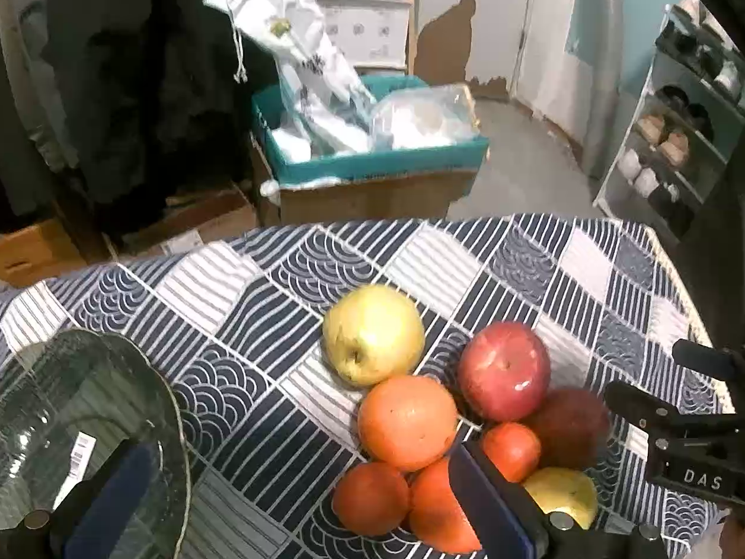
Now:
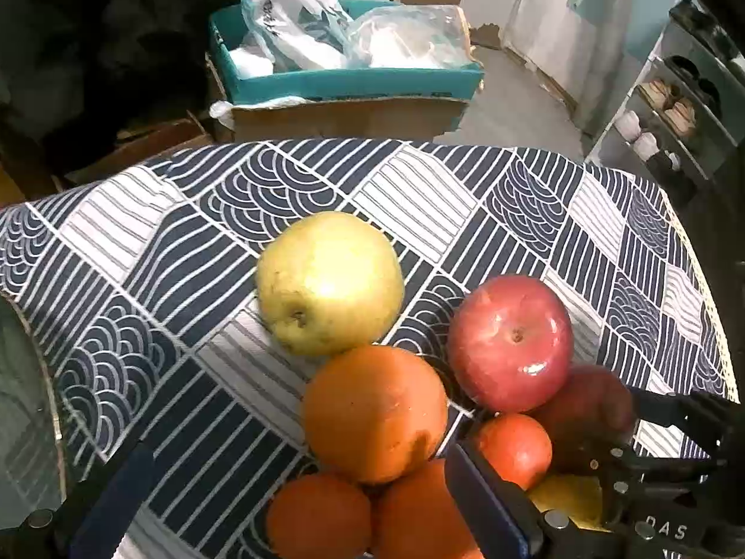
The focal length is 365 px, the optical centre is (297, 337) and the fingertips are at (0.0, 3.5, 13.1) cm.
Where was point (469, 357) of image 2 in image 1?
[472, 381]
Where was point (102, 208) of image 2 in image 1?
[192, 275]
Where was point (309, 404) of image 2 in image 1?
[360, 418]
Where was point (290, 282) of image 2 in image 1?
[350, 333]
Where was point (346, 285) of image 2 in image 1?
[386, 335]
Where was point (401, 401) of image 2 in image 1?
[427, 411]
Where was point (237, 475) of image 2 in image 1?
[309, 471]
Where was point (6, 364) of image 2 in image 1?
[109, 393]
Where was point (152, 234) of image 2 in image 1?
[237, 298]
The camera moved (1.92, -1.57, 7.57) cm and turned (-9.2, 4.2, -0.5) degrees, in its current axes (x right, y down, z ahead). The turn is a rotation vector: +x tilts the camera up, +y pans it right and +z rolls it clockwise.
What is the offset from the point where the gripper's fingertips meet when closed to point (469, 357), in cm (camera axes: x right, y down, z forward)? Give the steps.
Same point in image 1: (472, 381)
Lens distortion: too large to triangulate
Depth ≈ 16.2 cm
Right of the camera ≈ 8.3 cm
Down from the camera ≈ 1.0 cm
Offset = (right, down, depth) - fingertips = (8.3, 1.0, 16.2) - (0.0, 3.5, 13.1) = (8.3, -2.5, 3.1) cm
If I closed now, would that point be between the fingertips? no
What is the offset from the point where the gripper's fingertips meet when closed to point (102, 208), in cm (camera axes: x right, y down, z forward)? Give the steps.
Same point in image 1: (192, 275)
Lens distortion: too large to triangulate
Depth ≈ 21.0 cm
Right of the camera ≈ -13.1 cm
Down from the camera ≈ -8.7 cm
Offset = (right, down, depth) - fingertips = (-13.1, -8.7, 21.0) - (0.0, 3.5, 13.1) = (-13.1, -12.2, 7.9) cm
If I closed now, would that point be between the fingertips? no
